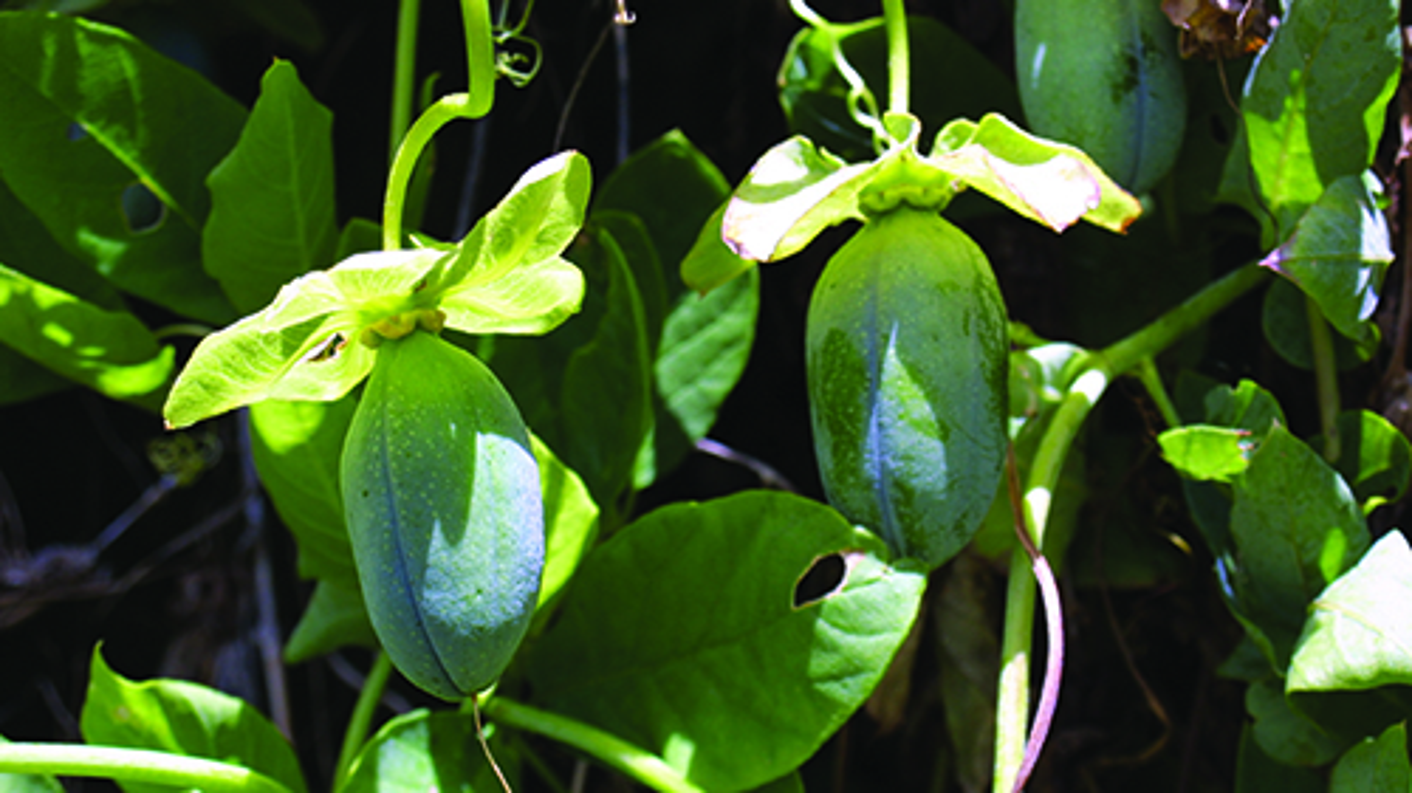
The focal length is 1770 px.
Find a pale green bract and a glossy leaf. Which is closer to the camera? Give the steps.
Pale green bract: pixel (396, 289), depth ≈ 30.0 cm
Glossy leaf: pixel (727, 636), depth ≈ 34.9 cm
Comparison: 30.0 < 34.9
Closer to the camera: pale green bract
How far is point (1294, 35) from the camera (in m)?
0.339
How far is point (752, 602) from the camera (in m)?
0.345
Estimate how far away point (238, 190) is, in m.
0.372
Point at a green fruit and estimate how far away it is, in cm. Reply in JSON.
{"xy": [441, 515], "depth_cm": 29.5}
